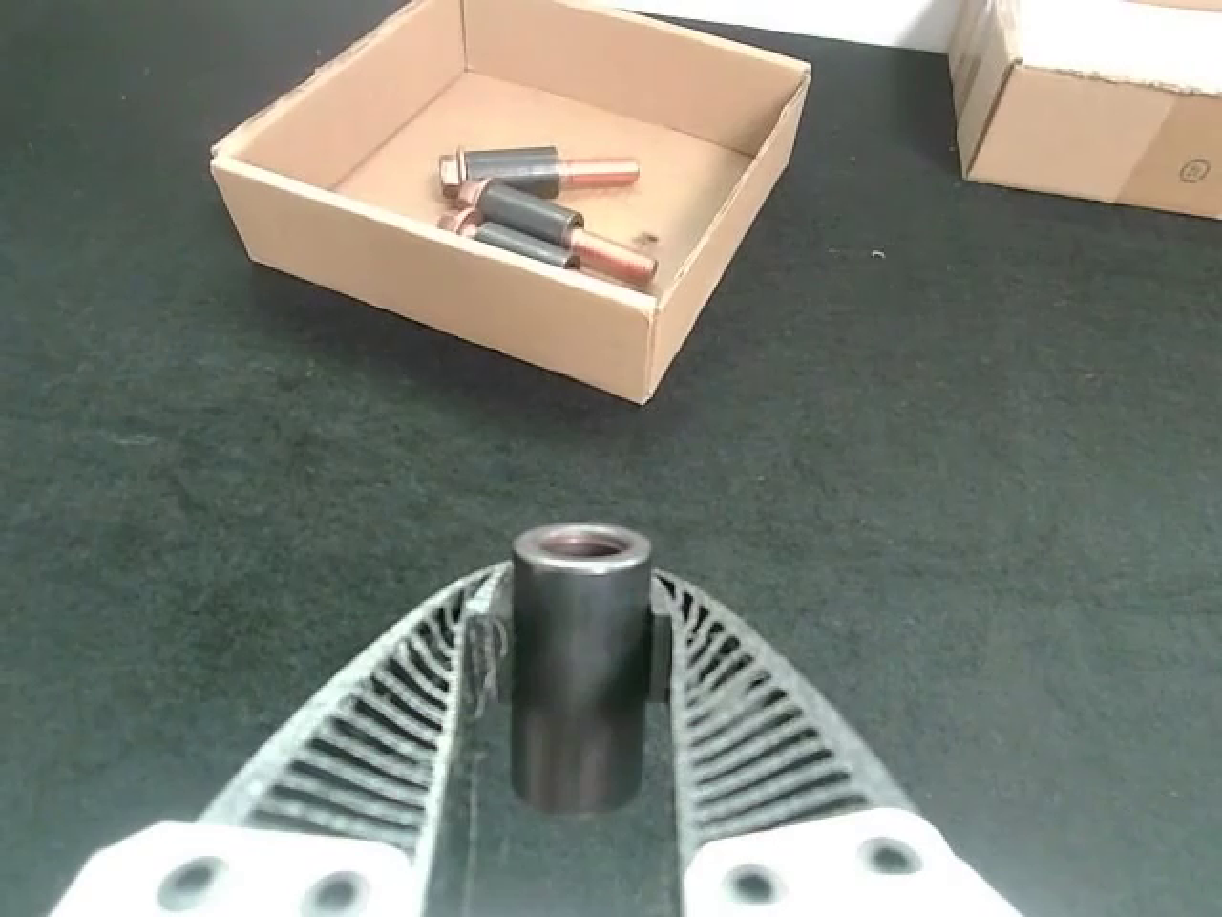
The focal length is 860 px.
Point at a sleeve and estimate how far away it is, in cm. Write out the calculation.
Location: (577, 698)
Edges: (590, 524), (590, 812)
Size in the image = 812 − 524 = 288 px
Physical size ≈ 4.0 cm
Depth = focal length × physical size / size in the image = 860 × 4.0 / 288 = 11.9 cm
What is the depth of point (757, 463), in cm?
26.7
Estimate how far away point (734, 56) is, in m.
0.34
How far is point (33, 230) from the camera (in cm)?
31.2
